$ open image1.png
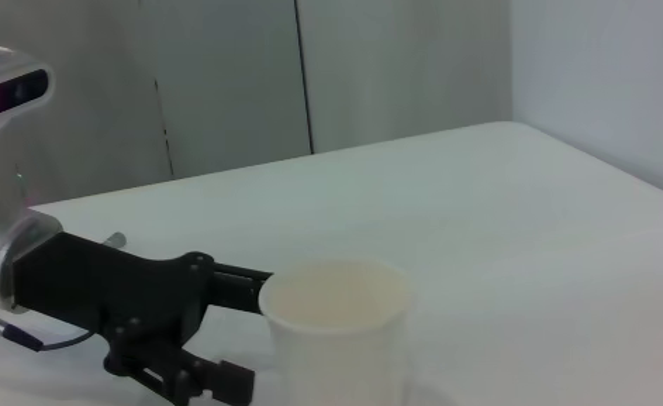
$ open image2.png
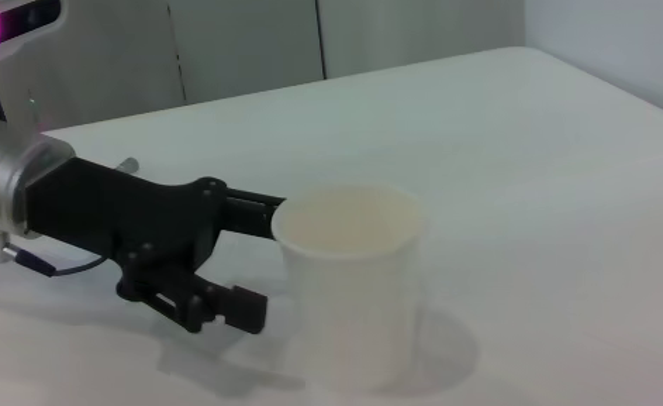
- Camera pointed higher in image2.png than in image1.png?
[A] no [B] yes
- [A] no
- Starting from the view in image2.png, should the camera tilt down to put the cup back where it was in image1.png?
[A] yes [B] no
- [B] no
